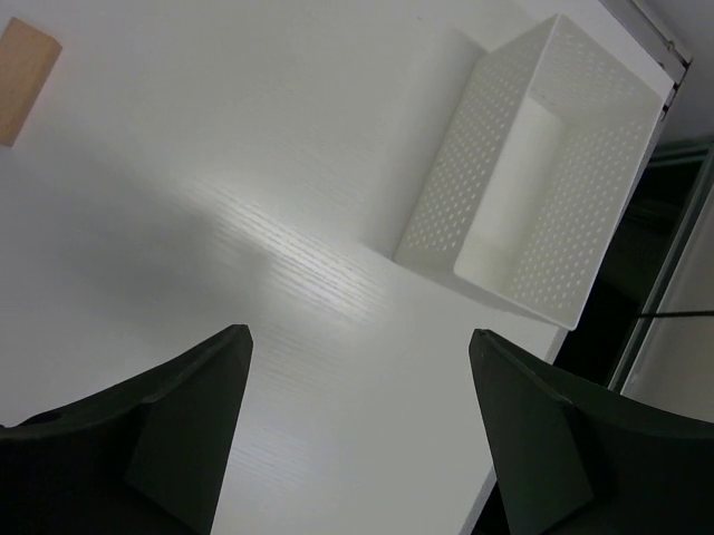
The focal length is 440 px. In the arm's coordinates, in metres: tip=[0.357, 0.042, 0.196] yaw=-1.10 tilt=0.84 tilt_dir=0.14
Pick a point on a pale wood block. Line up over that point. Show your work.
Pale wood block: at (28, 50)
Going straight down, the gripper lands at: (267, 281)
Error right in the image ~ -0.145 m
Error up in the image ~ 0.149 m
Image right, in the arm's axes = (cos(yaw), sin(yaw)) = (cos(-1.10), sin(-1.10)) = (0.454, -0.891)
Image up, in the arm's axes = (-sin(yaw), cos(yaw)) = (0.891, 0.454)
Move = error right * image right + error up * image up = -0.145 * (0.454, -0.891) + 0.149 * (0.891, 0.454) = (0.067, 0.197) m
Goal = tip + move = (0.357, 0.042) + (0.067, 0.197) = (0.424, 0.239) m
Distance to move = sqrt(0.067**2 + 0.197**2) = 0.208 m
Already lined up (within 0.02 m)? 0.208 >= 0.02, so no
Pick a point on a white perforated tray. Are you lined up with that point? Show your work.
White perforated tray: at (517, 212)
Going straight down, the gripper lands at: (267, 281)
Error right in the image ~ 0.237 m
Error up in the image ~ 0.059 m
Image right, in the arm's axes = (cos(yaw), sin(yaw)) = (cos(-1.10), sin(-1.10)) = (0.454, -0.891)
Image up, in the arm's axes = (-sin(yaw), cos(yaw)) = (0.891, 0.454)
Move = error right * image right + error up * image up = 0.237 * (0.454, -0.891) + 0.059 * (0.891, 0.454) = (0.160, -0.184) m
Goal = tip + move = (0.357, 0.042) + (0.160, -0.184) = (0.517, -0.142) m
Distance to move = sqrt(0.160**2 + (-0.184)**2) = 0.244 m
Lined up (within 0.02 m)? 0.244 >= 0.02, so no
